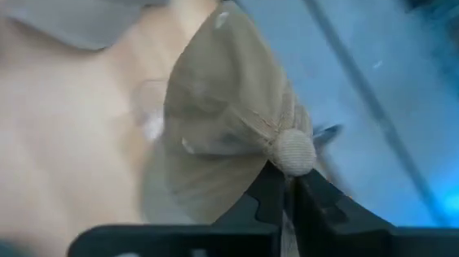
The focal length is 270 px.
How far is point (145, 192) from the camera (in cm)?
39.1
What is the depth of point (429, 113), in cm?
224.4
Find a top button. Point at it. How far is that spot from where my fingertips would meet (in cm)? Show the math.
Where the fingertips would meet: at (286, 180), depth ≈ 10.9 cm
Top button: at (293, 153), depth ≈ 9.1 cm
Forward = object depth − fingertip depth = 9.1 − 10.9 = -1.8 cm
Right of the fingertips ≈ 0.0 cm
Down from the fingertips ≈ -1.2 cm
Distance = √(forward² + right² + down²) = √((-1.8)² + 0.0² + (-1.2)²) = 2.2 cm
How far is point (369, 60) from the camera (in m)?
2.069
